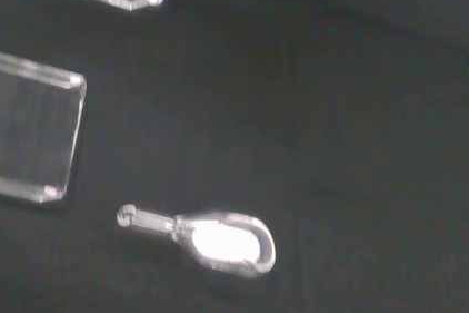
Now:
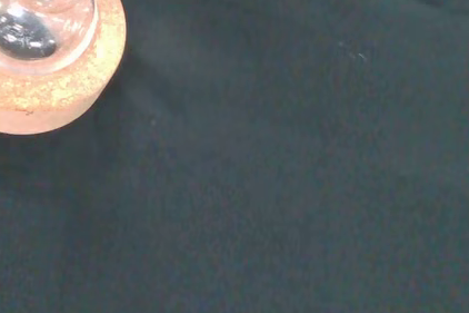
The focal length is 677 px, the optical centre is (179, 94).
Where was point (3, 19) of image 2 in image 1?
out of view
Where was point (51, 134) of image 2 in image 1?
out of view
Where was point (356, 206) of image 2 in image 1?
out of view
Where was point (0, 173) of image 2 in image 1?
out of view
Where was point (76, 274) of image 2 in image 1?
out of view
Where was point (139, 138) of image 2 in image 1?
out of view
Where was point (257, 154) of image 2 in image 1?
out of view
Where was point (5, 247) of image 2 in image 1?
out of view
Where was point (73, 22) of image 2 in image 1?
out of view
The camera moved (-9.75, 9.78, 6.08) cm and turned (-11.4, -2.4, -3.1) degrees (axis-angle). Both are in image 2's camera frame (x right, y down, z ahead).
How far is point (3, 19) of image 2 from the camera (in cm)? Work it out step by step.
Same point in image 1: out of view, so can't triangulate
Estimated depth ≈ 25.2 cm
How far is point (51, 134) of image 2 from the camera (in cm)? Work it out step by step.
Same point in image 1: out of view, so can't triangulate
Estimated depth ≈ 27.9 cm
